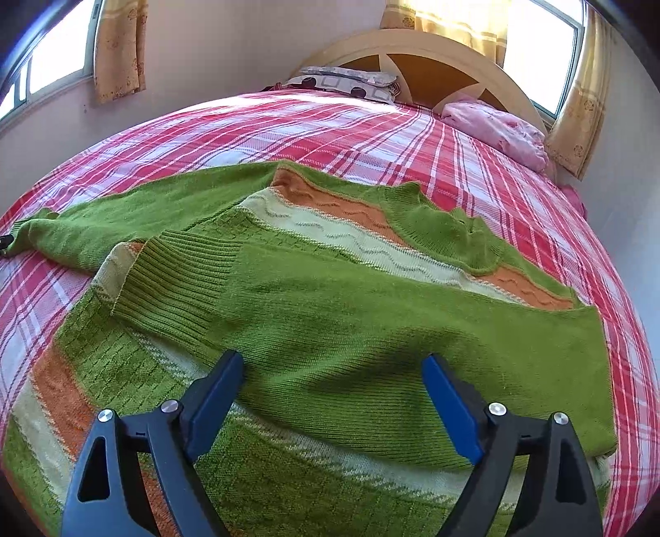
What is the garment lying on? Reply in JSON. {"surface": "bed with a red and white plaid cover"}
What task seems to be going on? A sweater seems to be being folded with a two-armed gripper setup.
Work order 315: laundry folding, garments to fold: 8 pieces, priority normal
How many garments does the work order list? The work order lists 8 pieces.
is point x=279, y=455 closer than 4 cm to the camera Nope
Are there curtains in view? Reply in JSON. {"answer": "yes"}
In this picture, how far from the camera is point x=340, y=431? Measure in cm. 8.9 cm
